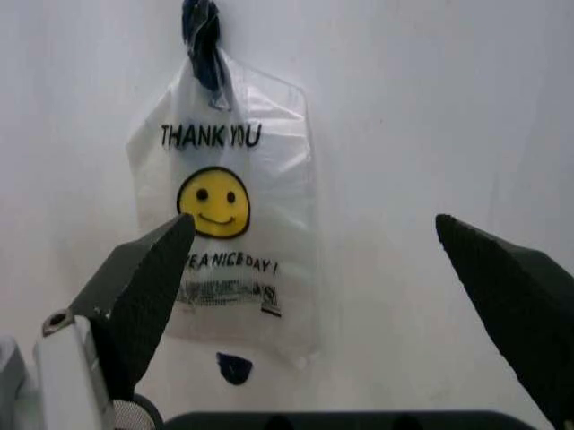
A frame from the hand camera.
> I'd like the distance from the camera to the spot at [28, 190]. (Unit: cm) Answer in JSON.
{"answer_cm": 53.3}
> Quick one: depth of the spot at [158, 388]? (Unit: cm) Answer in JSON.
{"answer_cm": 56.4}
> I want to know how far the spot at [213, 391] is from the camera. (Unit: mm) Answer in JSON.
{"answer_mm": 539}
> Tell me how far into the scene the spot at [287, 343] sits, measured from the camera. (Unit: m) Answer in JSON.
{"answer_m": 0.477}
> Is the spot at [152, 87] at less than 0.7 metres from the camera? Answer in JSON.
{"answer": true}
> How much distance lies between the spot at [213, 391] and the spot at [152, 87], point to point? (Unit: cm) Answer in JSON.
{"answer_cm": 41.0}
